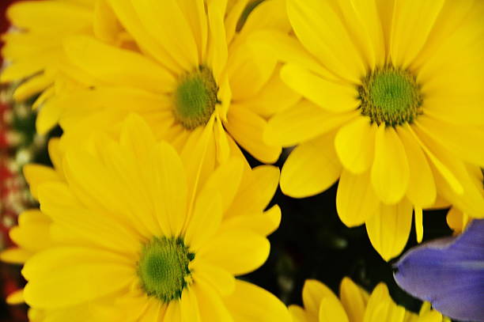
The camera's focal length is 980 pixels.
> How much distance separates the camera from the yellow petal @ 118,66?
0.221 meters
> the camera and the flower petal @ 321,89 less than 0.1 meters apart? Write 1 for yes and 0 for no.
0
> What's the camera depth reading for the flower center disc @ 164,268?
0.221 meters
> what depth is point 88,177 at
0.214 meters
